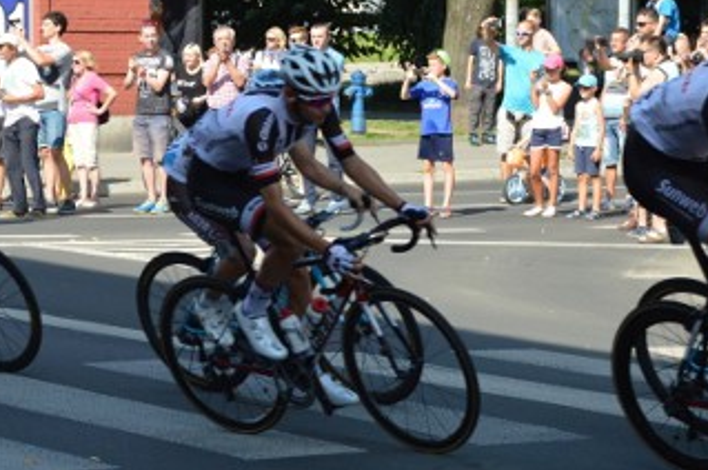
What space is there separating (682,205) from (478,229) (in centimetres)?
1256

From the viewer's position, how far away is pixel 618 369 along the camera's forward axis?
32.7 ft

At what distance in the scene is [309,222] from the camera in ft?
35.0

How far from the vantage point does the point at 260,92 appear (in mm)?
10536

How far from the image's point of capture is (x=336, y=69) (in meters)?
10.3

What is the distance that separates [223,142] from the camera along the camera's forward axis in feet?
35.0

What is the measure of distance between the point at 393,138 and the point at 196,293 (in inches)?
1047

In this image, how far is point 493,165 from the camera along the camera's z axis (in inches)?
1239

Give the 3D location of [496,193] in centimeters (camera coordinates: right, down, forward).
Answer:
(154, -45, 2693)

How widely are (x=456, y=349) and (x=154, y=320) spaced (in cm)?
244

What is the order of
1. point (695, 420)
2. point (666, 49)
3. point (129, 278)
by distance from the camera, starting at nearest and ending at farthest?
point (695, 420)
point (129, 278)
point (666, 49)

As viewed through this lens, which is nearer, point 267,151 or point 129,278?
point 267,151

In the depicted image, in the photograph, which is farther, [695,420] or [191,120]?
[191,120]

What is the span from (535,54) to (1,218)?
5.71 metres

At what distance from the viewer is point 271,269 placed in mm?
10580

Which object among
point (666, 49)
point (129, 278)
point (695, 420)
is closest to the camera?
point (695, 420)

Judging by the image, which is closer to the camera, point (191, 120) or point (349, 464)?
point (349, 464)

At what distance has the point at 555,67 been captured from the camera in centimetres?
2311

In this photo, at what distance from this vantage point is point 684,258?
19.0 m

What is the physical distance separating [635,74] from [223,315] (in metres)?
11.6

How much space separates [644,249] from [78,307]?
5955 mm

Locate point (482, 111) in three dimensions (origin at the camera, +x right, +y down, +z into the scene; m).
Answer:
(1.89, -1.81, 36.51)

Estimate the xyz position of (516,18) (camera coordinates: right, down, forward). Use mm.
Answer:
(2518, -3364, 38605)
